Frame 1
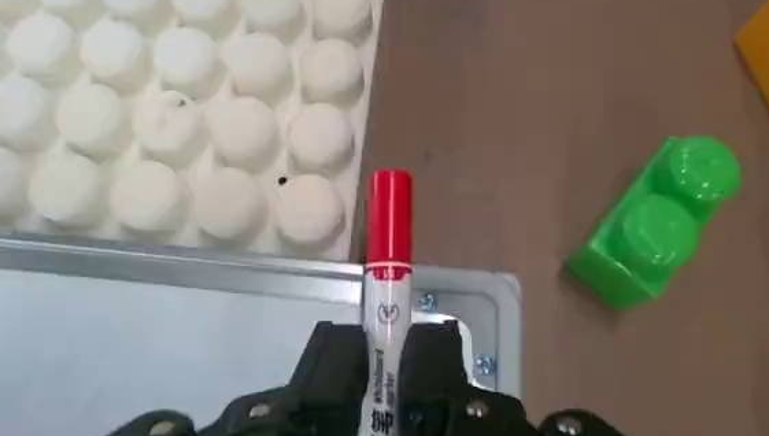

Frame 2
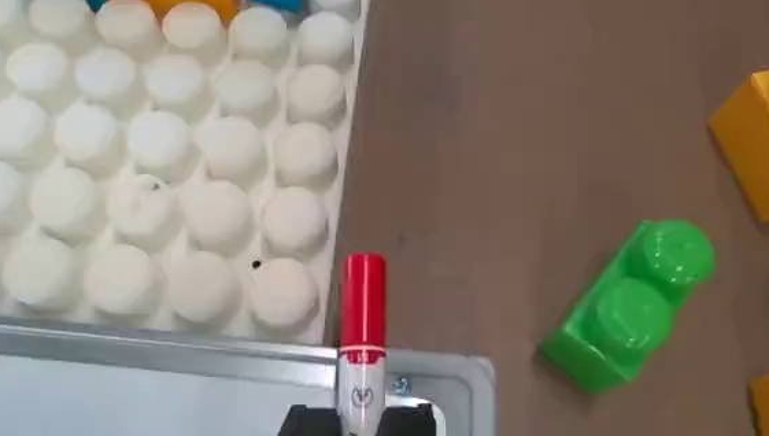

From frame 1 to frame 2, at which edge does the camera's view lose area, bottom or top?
bottom
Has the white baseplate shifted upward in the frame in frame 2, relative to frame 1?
no
